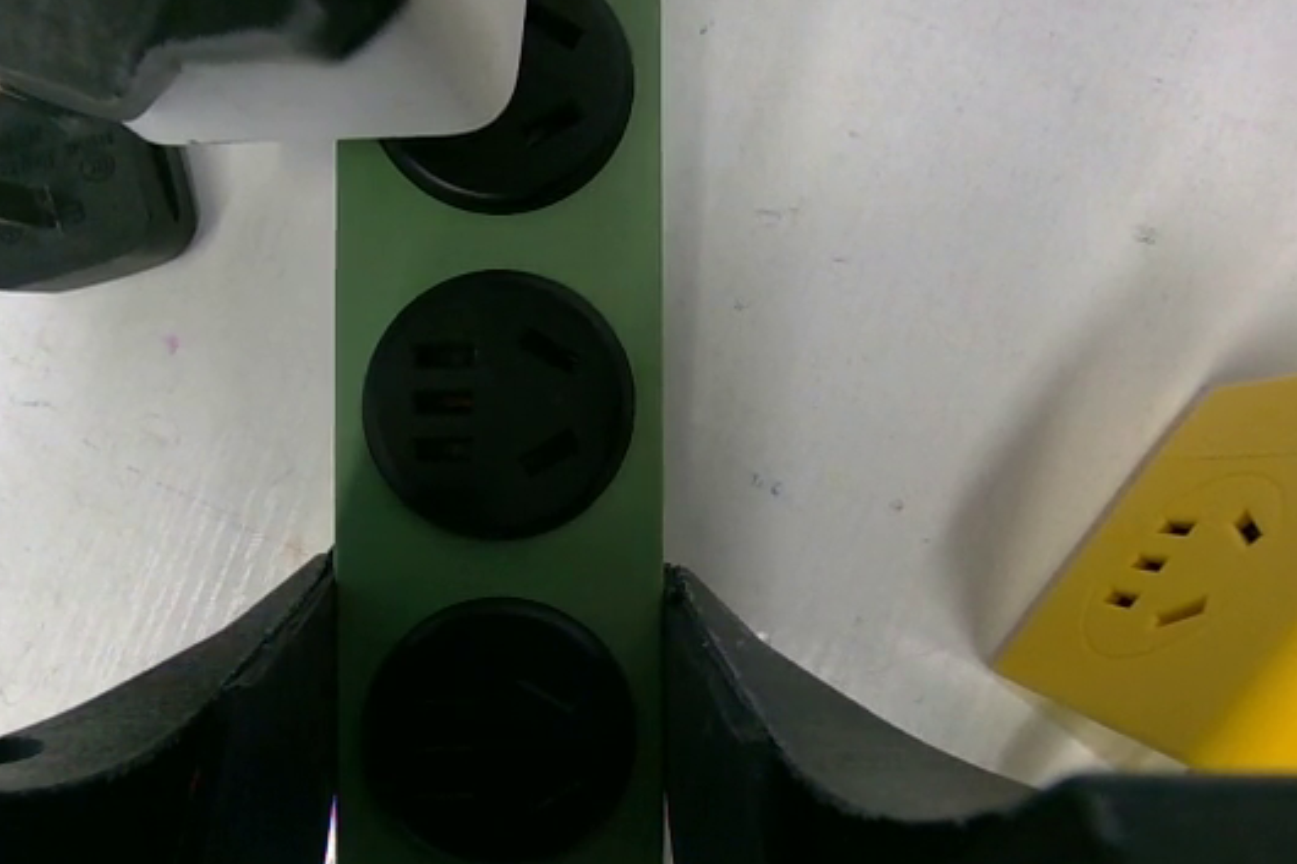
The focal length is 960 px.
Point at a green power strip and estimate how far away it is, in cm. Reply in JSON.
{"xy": [497, 243], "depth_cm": 13.3}
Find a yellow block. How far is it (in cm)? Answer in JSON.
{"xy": [1202, 588], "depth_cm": 11.9}
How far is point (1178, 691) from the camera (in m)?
0.111
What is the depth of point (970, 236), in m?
0.158
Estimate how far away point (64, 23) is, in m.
0.082
